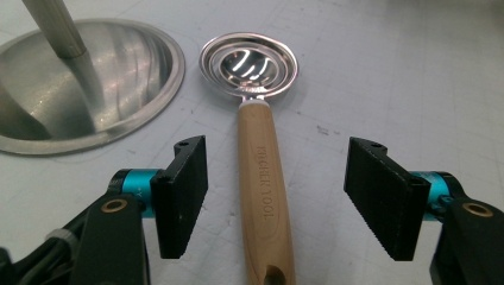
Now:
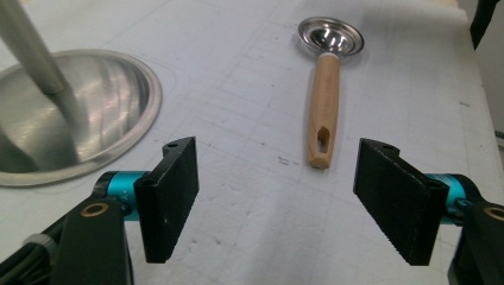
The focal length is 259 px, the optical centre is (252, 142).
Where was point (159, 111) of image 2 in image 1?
[183, 79]
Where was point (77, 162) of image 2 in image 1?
[96, 131]
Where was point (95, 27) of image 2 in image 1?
out of view
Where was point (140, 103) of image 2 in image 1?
[161, 73]
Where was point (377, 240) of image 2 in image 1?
hidden
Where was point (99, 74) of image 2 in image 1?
[117, 42]
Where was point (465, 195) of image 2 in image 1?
on the gripper
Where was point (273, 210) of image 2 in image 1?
[318, 182]
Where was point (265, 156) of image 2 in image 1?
[302, 125]
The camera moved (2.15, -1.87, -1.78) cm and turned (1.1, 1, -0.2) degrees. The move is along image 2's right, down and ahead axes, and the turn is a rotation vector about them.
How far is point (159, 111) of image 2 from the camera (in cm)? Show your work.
Match in image 1: (183, 79)
Lens distortion: small
Without the rotation = (183, 79) rotated by (-1.1, -1, 0.2) degrees = (179, 84)
Parallax in y = 84 - 111 = -27 px
Pixels from centre = 84 - 142 = -58 px
Depth = (focal length × move down - pixels from centre × move ahead) / parallax = (259 × (-1.87) - (-58) × (-1.78)) / (-27) = (-484.33 - 103.24) / (-27) = -587.57 / (-27) = 21.8 cm
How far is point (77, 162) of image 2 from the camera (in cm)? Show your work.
Match in image 1: (96, 131)
Lens distortion: small
Without the rotation = (96, 131) rotated by (-1.1, -1, 0.2) degrees = (90, 135)
Parallax in y = 135 - 162 = -27 px
Pixels from centre = 135 - 142 = -7 px
Depth = (focal length × move down - pixels from centre × move ahead) / parallax = (259 × (-1.87) - (-7) × (-1.78)) / (-27) = (-484.33 - 12.46) / (-27) = -496.79 / (-27) = 18.4 cm
